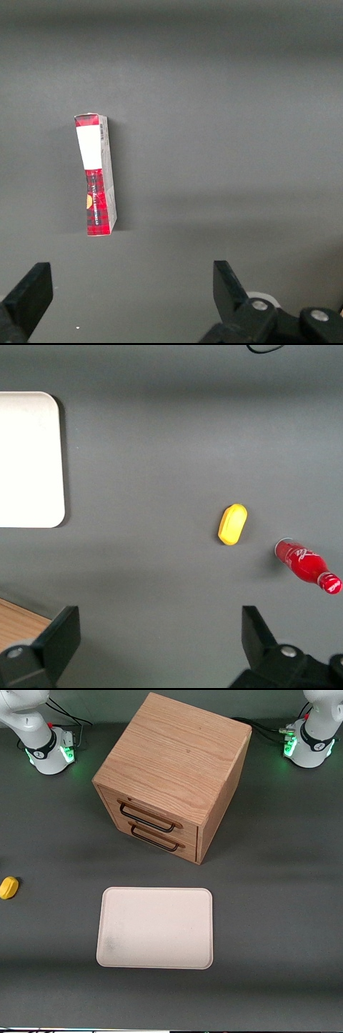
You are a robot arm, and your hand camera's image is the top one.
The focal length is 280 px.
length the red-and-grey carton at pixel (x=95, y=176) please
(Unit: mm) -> approximately 213 mm
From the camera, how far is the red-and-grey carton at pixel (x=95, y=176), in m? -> approximately 0.472 m
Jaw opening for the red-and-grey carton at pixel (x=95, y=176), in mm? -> approximately 50 mm
